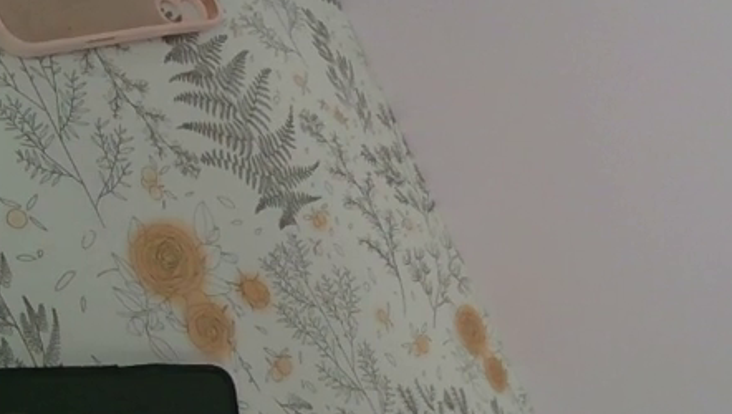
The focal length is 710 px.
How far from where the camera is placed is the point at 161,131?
0.40 metres

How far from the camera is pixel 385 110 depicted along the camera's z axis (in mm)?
581

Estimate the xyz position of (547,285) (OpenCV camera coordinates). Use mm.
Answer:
(141, 61, 547)

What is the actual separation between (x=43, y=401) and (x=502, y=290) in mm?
366

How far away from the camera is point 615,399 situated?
1.760 feet

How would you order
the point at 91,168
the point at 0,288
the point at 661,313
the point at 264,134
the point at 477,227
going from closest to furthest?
the point at 0,288
the point at 91,168
the point at 264,134
the point at 661,313
the point at 477,227

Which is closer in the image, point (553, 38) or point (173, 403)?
point (173, 403)

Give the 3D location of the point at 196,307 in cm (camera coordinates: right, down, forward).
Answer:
(-8.9, 5.3, 37.7)

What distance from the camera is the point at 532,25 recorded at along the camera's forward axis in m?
0.51

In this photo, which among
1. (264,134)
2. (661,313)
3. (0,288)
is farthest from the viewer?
(661,313)

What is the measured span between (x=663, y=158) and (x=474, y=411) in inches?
8.83

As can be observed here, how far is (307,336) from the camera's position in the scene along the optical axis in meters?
0.43

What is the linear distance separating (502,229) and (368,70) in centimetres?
16.9

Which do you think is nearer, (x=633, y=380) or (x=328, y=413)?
(x=328, y=413)

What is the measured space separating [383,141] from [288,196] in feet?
0.42

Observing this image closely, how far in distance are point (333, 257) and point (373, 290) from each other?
0.127 ft

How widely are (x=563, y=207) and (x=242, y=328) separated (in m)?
0.26

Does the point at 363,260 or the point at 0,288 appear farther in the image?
the point at 363,260

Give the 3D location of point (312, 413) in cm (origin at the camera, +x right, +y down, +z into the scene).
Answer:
(-3.0, 11.8, 40.7)

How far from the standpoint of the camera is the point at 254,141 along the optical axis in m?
0.46

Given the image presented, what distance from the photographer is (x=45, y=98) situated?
358 mm

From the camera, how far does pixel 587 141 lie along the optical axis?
1.661 ft

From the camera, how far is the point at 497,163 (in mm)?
548
